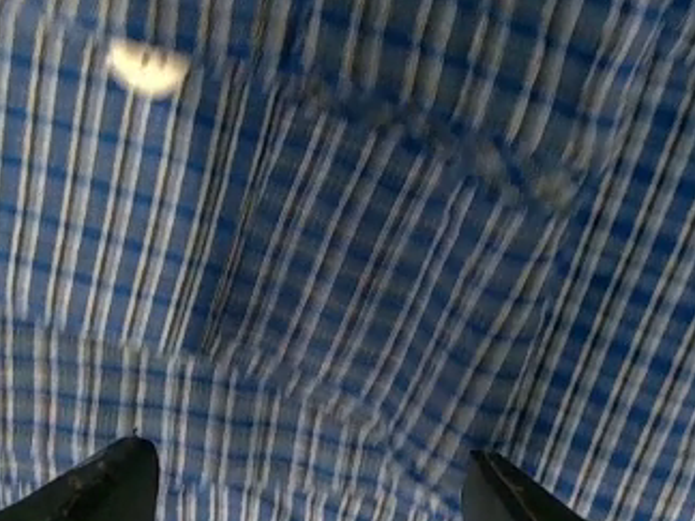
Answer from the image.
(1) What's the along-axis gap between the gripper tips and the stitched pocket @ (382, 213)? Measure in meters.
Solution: Roughly 0.029 m.
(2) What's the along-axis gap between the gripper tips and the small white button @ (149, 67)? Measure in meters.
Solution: Roughly 0.040 m.
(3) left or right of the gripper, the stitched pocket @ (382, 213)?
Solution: Right.
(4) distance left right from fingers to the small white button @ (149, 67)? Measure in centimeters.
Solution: Left by 2.4 cm.
